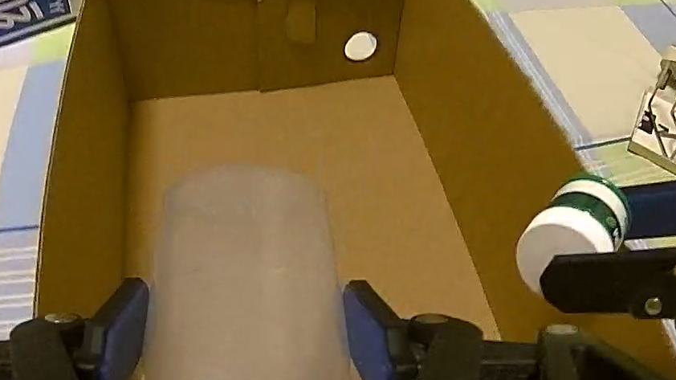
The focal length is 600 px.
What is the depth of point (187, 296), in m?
0.14
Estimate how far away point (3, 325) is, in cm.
31.7
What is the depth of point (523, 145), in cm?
26.4
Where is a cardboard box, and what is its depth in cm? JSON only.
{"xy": [465, 87], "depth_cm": 32.5}
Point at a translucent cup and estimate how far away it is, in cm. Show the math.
Position in the image: (244, 296)
Endpoints: (150, 293), (343, 317)
Apparent size = √((343 - 150)² + (317 - 293)²) = 194 px
Physical size ≈ 4.6 cm
Depth = focal length × physical size / apparent size = 600 × 4.6 / 194 = 14.2 cm
